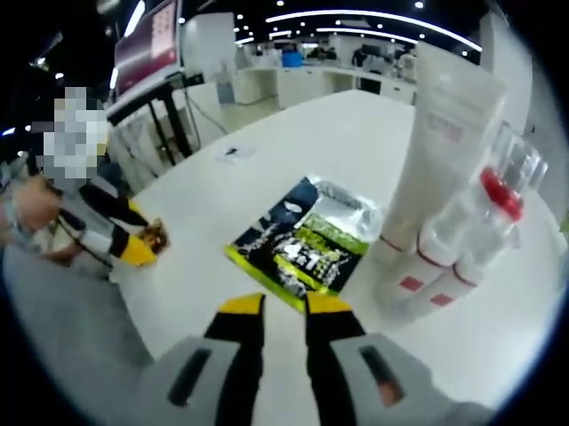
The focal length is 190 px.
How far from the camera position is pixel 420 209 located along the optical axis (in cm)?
10.0

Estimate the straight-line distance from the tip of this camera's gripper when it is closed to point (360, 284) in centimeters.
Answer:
6.5

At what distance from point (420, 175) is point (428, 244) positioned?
0.044 metres

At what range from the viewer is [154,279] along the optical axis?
0.539ft

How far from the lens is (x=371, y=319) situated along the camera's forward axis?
13.0 cm

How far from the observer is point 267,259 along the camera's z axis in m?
0.177

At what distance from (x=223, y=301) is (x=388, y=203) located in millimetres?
224

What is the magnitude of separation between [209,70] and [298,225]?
4.345 meters

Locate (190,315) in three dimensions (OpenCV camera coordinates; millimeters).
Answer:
(-89, 98, 140)

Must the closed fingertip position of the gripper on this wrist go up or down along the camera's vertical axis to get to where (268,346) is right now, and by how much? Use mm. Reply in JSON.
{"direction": "down", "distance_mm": 55}

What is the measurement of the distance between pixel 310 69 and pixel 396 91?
1154 millimetres

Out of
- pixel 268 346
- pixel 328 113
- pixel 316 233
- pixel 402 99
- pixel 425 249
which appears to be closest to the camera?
pixel 425 249

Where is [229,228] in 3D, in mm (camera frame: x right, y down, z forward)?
(-64, 19, 209)

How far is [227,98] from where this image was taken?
3368mm

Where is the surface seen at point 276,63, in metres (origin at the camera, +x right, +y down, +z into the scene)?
(-0.141, -2.483, 2.380)

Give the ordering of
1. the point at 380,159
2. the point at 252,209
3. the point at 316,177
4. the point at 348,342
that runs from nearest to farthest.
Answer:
1. the point at 348,342
2. the point at 252,209
3. the point at 316,177
4. the point at 380,159

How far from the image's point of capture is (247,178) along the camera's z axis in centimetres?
27.0

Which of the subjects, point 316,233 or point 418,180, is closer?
point 418,180

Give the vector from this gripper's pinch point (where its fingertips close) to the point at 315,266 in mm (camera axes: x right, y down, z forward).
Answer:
(17, -4, 41)

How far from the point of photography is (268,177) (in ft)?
0.881

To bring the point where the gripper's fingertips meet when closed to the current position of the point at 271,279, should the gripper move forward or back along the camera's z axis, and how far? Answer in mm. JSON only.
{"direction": "forward", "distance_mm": 35}

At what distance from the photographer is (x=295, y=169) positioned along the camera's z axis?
0.918ft

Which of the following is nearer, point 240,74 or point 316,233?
point 316,233

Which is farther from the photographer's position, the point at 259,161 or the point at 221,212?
the point at 259,161

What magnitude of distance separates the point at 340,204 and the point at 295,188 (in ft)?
0.202

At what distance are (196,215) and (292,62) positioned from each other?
2985 millimetres

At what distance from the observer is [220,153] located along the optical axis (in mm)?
338
